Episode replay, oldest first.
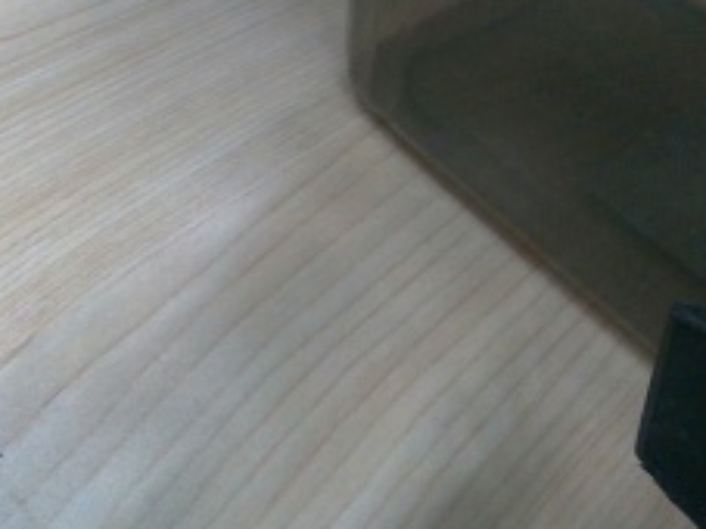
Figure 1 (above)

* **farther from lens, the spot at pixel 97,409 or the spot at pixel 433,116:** the spot at pixel 433,116
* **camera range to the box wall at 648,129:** 19.7 cm
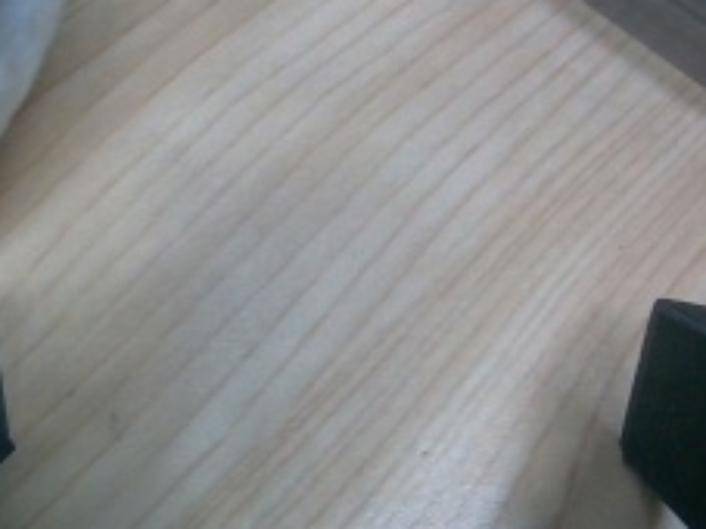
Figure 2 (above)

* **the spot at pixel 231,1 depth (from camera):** 13.6 cm
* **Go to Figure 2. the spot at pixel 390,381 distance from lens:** 10.2 cm
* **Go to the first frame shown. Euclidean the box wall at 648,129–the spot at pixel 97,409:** 16.0 cm
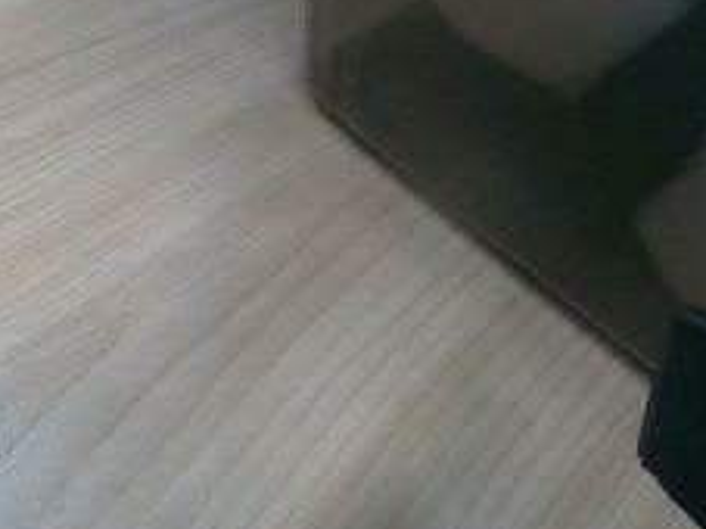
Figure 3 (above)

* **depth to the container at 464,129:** 16.6 cm
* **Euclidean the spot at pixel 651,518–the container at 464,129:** 9.3 cm
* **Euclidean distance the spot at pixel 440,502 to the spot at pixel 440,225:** 7.3 cm
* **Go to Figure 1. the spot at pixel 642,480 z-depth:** 13.8 cm
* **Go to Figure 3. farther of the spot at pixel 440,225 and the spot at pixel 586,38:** the spot at pixel 440,225
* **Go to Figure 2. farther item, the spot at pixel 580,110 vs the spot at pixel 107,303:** the spot at pixel 580,110
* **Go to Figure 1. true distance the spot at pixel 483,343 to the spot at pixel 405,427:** 2.7 cm
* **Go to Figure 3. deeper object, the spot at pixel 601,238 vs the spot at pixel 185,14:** the spot at pixel 185,14
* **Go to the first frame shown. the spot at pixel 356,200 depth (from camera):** 16.8 cm
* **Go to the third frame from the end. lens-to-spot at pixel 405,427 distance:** 13.6 cm
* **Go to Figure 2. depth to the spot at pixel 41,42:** 8.2 cm
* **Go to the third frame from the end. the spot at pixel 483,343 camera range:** 15.0 cm
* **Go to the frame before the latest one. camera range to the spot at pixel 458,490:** 9.6 cm
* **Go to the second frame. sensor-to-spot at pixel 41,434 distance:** 9.0 cm
